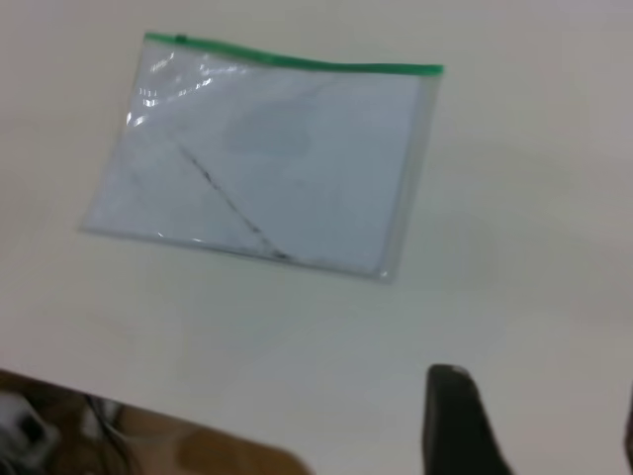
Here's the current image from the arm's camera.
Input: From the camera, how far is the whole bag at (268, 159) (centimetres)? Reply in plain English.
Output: The depth of the whole bag at (268, 159) is 58.8 cm.
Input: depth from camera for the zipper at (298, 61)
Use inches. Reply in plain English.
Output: The camera is separated from the zipper at (298, 61) by 25.0 in.
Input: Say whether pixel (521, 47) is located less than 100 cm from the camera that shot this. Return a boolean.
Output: true
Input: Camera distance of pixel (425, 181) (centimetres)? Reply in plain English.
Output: Pixel (425, 181) is at a depth of 54.5 cm.
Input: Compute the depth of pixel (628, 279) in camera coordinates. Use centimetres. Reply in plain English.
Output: Measured from the camera, pixel (628, 279) is 47.4 cm away.
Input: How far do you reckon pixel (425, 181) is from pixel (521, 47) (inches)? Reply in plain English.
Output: A straight line from pixel (425, 181) to pixel (521, 47) would be 6.8 in long.
